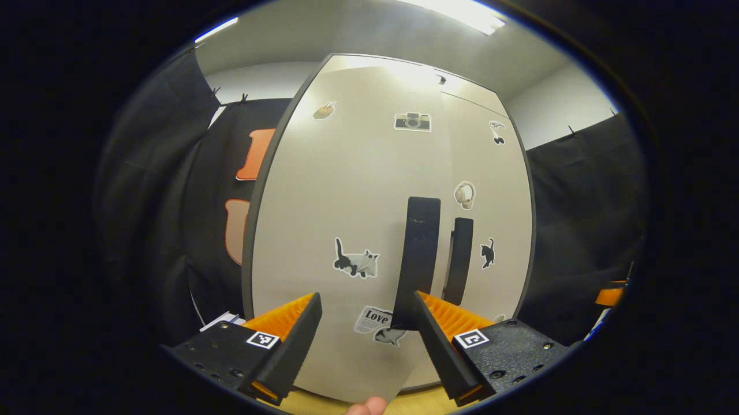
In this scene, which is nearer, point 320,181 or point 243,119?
point 320,181

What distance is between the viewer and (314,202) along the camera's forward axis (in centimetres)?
22.7

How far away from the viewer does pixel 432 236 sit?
168 millimetres

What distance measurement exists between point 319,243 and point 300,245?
25 mm

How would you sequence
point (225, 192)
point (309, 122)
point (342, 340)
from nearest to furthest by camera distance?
point (342, 340), point (309, 122), point (225, 192)

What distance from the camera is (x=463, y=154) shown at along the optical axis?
0.265 meters

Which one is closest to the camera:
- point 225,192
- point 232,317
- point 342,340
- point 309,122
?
point 342,340

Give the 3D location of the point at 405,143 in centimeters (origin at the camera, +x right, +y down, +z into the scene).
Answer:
(5.6, -11.3, 25.3)

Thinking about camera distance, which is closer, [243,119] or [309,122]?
[309,122]

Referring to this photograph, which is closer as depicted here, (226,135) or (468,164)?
(468,164)

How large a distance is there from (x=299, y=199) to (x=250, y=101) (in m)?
0.986

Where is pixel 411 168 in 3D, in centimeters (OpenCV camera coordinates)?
(6.1, -6.7, 24.5)

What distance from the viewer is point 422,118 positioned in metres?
0.268

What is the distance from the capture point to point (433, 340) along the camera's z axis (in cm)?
7.6

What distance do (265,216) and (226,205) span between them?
1.898 ft

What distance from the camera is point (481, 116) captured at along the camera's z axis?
0.969 ft

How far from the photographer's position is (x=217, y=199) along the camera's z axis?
1.914 ft

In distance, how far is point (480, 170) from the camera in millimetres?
266

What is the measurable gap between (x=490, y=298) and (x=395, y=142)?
0.338 m

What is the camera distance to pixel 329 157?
241 mm

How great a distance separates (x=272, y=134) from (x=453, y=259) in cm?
82.4

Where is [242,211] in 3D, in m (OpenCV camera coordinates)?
(-0.492, 0.005, 0.604)

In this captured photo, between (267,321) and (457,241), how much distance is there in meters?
0.220
